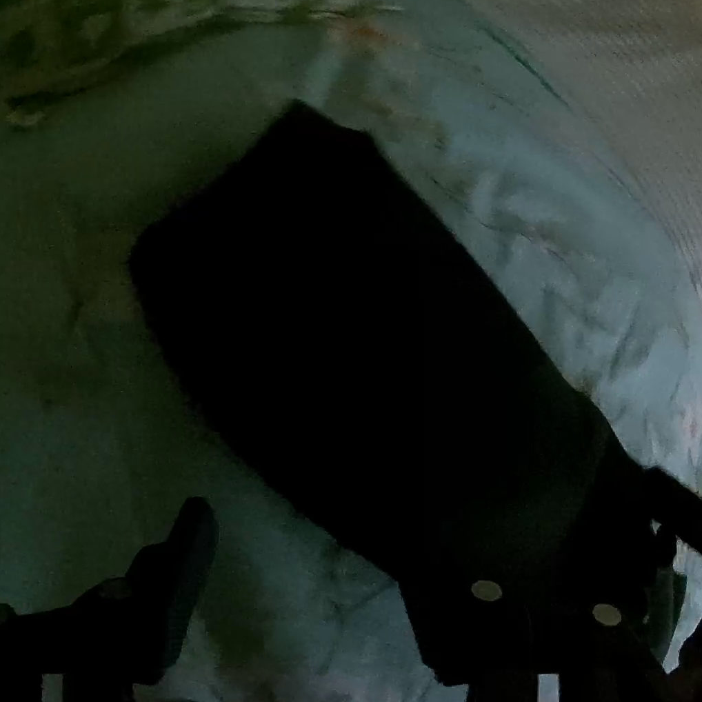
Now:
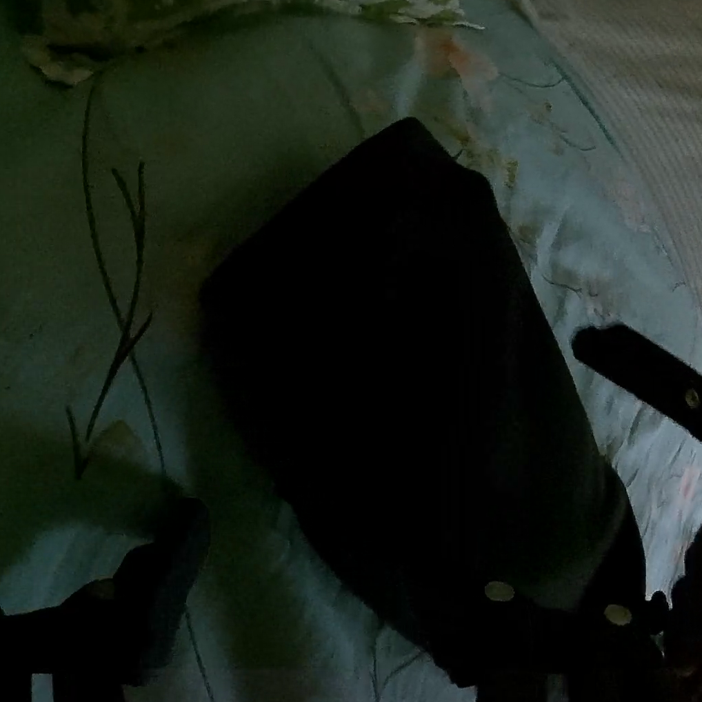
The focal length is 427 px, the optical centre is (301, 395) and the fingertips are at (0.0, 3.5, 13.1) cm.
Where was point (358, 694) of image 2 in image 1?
[322, 620]
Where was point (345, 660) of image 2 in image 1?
[303, 585]
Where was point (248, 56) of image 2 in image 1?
[172, 75]
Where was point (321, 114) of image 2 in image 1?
[232, 114]
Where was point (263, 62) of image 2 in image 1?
[185, 77]
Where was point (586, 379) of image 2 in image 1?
[546, 316]
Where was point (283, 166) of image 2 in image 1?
[196, 161]
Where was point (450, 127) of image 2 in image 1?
[367, 103]
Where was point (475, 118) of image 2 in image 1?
[397, 91]
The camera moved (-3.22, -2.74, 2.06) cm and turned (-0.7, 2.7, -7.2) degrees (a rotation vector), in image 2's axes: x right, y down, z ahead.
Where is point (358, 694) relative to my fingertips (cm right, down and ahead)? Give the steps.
Same point in image 1: (322, 620)
Lens distortion: too large to triangulate
Estimated depth ≈ 13.9 cm
Right of the camera ≈ 2.3 cm
Down from the camera ≈ 11.9 cm
From the fingertips = (right, down, depth) − fingertips = (2.3, 11.9, 13.9) − (0.0, 3.5, 13.1) = (2.3, 8.4, 0.8) cm
Would closing now pinch that exact spot? no
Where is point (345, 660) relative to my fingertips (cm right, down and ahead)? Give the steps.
Same point in image 1: (303, 585)
Lens distortion: too large to triangulate
Estimated depth ≈ 13.9 cm
Right of the camera ≈ 1.6 cm
Down from the camera ≈ 10.1 cm
From the fingertips = (right, down, depth) − fingertips = (1.6, 10.1, 13.9) − (0.0, 3.5, 13.1) = (1.6, 6.6, 0.8) cm
Would closing now pinch that exact spot? no
